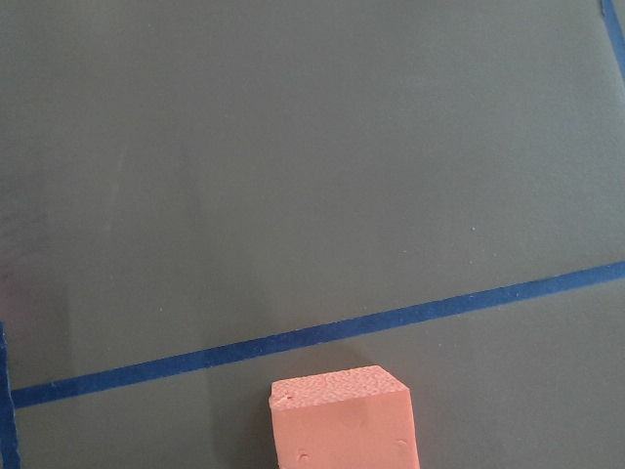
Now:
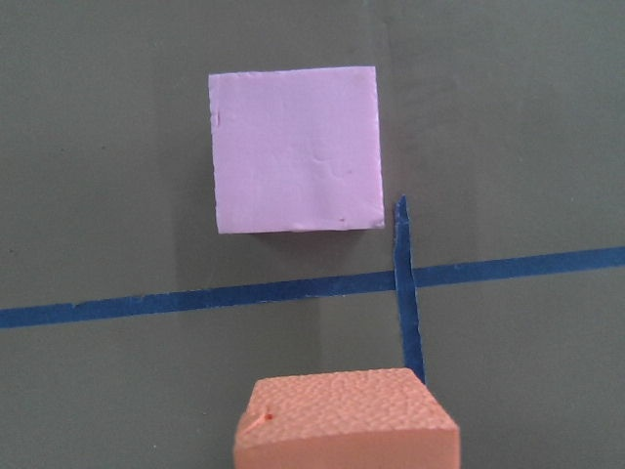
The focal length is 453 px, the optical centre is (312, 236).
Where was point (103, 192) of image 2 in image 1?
out of view
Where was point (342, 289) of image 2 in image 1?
out of view
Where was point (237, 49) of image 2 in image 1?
out of view
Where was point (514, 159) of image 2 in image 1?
[103, 278]
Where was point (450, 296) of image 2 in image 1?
[47, 414]
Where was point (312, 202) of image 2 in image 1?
out of view
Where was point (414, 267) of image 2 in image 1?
[11, 389]
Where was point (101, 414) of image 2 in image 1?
out of view
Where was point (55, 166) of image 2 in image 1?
out of view
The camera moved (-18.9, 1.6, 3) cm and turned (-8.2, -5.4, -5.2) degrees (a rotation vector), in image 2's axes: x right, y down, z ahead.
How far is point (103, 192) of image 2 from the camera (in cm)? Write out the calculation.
Match in image 1: out of view, so can't triangulate
Estimated depth ≈ 22.9 cm
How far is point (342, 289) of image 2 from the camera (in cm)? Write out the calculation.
Match in image 1: out of view, so can't triangulate
Estimated depth ≈ 22.7 cm
